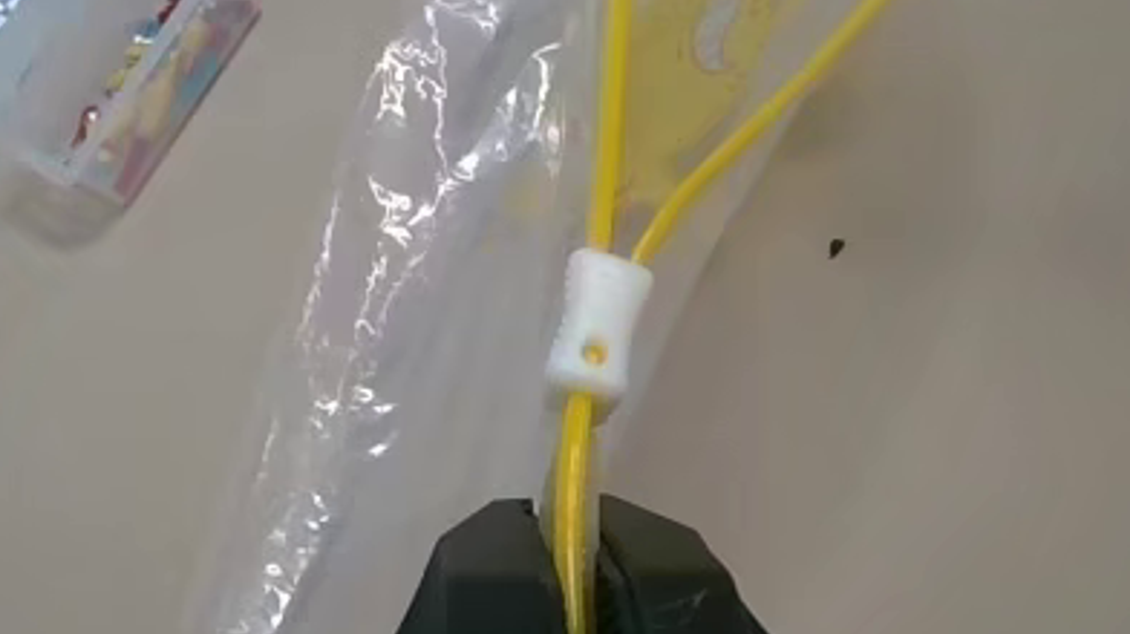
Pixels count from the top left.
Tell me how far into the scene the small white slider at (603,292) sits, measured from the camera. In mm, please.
89 mm

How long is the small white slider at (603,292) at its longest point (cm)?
1.1 cm

